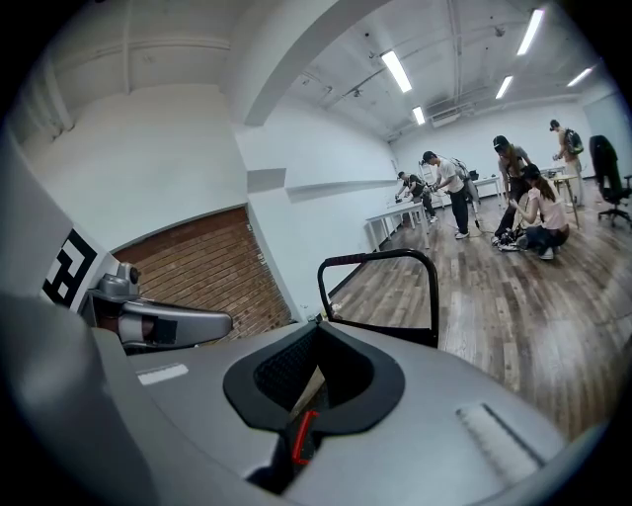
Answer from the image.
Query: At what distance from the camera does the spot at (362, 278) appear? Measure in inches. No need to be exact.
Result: 82 inches
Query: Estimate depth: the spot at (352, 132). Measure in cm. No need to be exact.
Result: 282 centimetres
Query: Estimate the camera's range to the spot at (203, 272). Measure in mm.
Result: 1030 millimetres
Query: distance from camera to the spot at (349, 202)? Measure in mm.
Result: 2441 millimetres
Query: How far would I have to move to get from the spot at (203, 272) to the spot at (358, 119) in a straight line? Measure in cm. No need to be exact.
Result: 453 centimetres
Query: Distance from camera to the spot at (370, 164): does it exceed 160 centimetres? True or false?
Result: true
